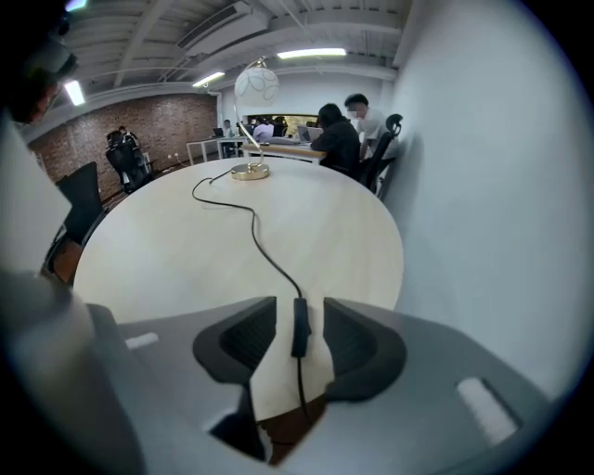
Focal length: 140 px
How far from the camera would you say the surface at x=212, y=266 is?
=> 184 millimeters.
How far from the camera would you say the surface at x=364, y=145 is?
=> 1366 millimeters.
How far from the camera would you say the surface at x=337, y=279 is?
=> 188 millimeters.
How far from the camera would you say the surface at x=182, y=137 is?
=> 3150 millimeters.
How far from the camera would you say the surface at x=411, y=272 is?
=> 579 millimeters.
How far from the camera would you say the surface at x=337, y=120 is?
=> 1034 millimeters.
